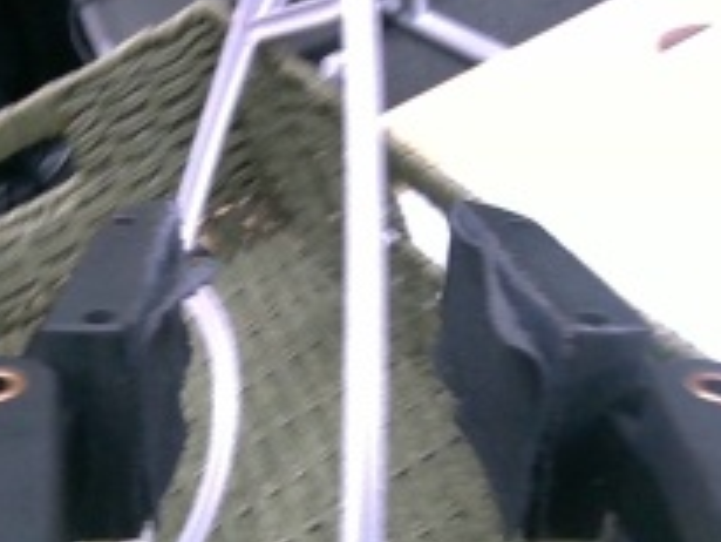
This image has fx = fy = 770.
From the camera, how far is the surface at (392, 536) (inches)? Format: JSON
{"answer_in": 10.7}
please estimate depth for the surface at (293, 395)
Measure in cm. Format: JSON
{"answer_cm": 32.2}
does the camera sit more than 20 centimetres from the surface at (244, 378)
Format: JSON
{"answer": true}
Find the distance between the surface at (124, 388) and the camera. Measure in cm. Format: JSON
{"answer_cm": 7.8}
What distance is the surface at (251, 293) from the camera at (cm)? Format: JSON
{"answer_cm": 37.1}
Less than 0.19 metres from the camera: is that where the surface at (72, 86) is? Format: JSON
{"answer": false}
